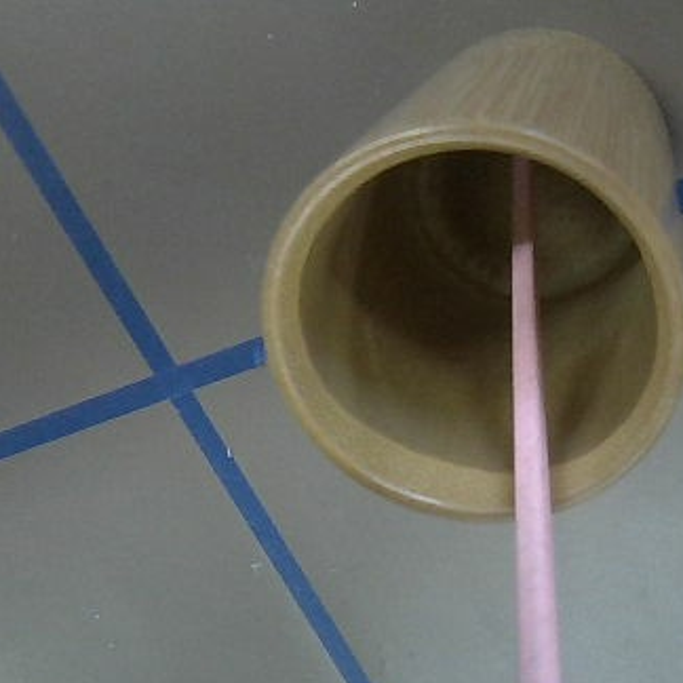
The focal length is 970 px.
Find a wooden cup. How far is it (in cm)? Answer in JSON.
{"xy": [388, 302], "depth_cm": 24.8}
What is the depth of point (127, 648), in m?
0.418
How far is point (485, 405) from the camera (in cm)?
23.6
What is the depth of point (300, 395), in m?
0.197
